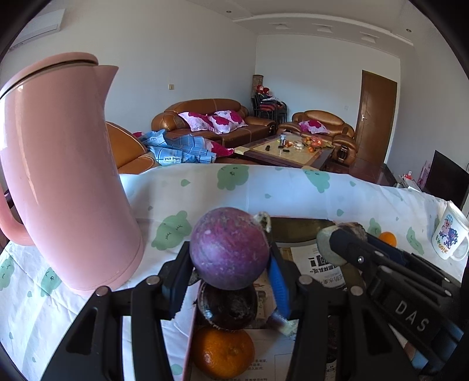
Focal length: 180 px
> To place the tangerine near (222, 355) at the purple round fruit near (228, 242), would a person move it down or up in the picture?
up
> Should the tall pink kettle go left or right if it is to be horizontally centred in this photo?
right
> From the tall pink kettle near (78, 229) to the tangerine near (222, 355): what is the 3D move in camera-relative left/right, up/down and forward/back? (Unit: inches)
right by 5 / down by 3 / back by 1
> one word, left or right: which side of the tall pink kettle is the purple round fruit near (228, 242) on in the picture?
right
